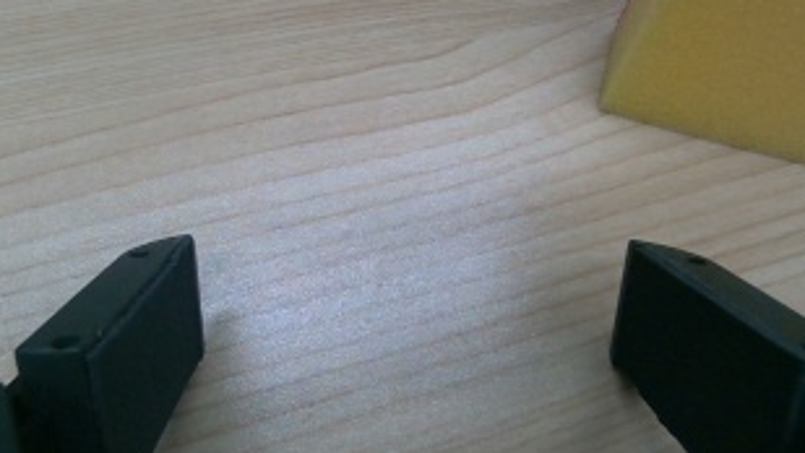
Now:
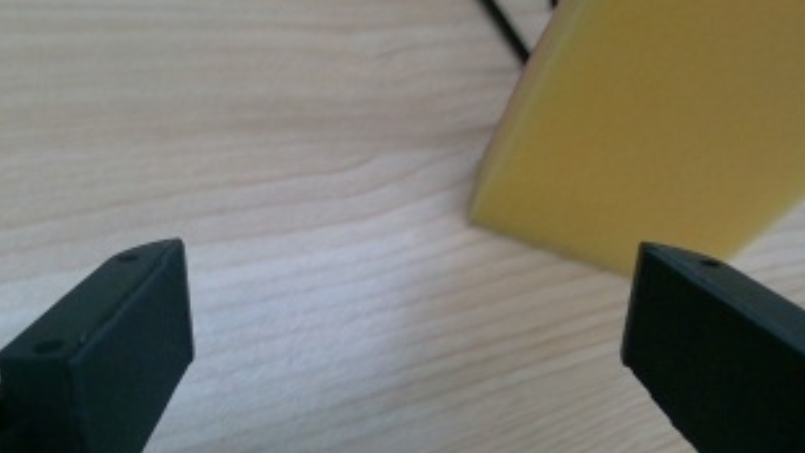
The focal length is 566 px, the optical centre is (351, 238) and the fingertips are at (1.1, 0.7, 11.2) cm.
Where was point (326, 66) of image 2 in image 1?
out of view
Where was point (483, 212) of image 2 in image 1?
[617, 104]
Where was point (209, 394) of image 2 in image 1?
[282, 326]
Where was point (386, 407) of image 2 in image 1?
[504, 341]
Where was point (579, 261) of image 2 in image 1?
[758, 152]
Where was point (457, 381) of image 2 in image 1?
[596, 306]
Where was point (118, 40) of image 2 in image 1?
out of view
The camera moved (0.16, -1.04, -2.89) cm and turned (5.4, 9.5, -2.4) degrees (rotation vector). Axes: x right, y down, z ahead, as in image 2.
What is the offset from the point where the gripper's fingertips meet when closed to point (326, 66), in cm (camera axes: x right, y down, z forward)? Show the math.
Match in image 1: out of view, so can't triangulate
Depth ≈ 20.0 cm
Right of the camera = (x − centre x) × depth ÷ focal length = (326 − 351) × 20.0 ÷ 566 = -0.9 cm
Down from the camera = (y − centre y) × depth ÷ focal length = (66 − 238) × 20.0 ÷ 566 = -6.1 cm
From the fingertips = (right, down, depth) − fingertips = (-0.9, -6.1, 20.0) − (1.1, 0.7, 11.2) = (-2.0, -6.8, 8.8) cm
If I closed now, would that point be between the fingertips? no
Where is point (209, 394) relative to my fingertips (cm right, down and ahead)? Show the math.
Match in image 1: (282, 326)
Lens distortion: small
Corrected for the turn = (282, 326) rotated by (-5.4, -9.5, 2.4) degrees = (176, 381)
Disparity in x = 176 − 209 = -33 px
Pixels from centre = 176 − 351 = -175 px
Depth = (focal length × move right − pixels from centre × move ahead) ÷ disparity = (566 × 0.16 − (-175) × (-2.89)) ÷ (-33) = (90.56 − 505.75) ÷ (-33) = -415.19 ÷ (-33) = 12.6 cm
Right of the camera = (x − centre x) × depth ÷ focal length = (209 − 351) × 12.6 ÷ 566 = -3.2 cm
Down from the camera = (y − centre y) × depth ÷ focal length = (394 − 238) × 12.6 ÷ 566 = 3.5 cm
From the fingertips = (right, down, depth) − fingertips = (-3.2, 3.5, 12.6) − (1.1, 0.7, 11.2) = (-4.3, 2.8, 1.4) cm
If I closed now, would that point be between the fingertips? no
